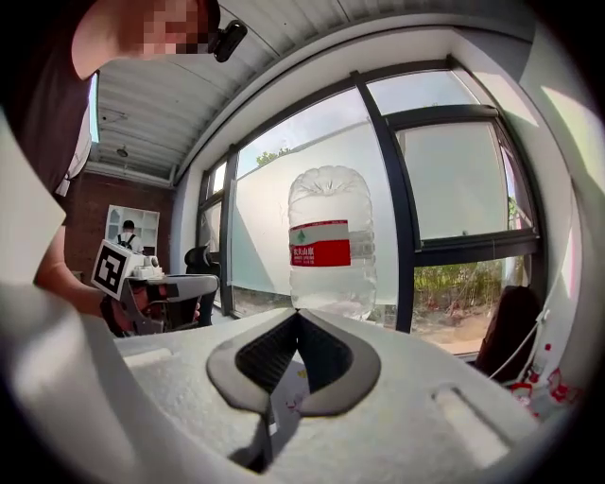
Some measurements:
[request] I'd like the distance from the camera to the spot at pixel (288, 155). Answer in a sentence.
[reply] From the viewpoint of this photo, the spot at pixel (288, 155) is 117.9 cm away.
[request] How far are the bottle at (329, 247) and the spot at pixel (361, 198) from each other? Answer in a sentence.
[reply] The vector from the bottle at (329, 247) to the spot at pixel (361, 198) has a length of 14.9 cm.
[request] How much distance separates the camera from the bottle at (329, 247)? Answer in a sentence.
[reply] The distance from the camera to the bottle at (329, 247) is 29.9 cm.
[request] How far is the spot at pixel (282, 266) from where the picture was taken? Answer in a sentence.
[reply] The spot at pixel (282, 266) sits 113.5 cm from the camera.
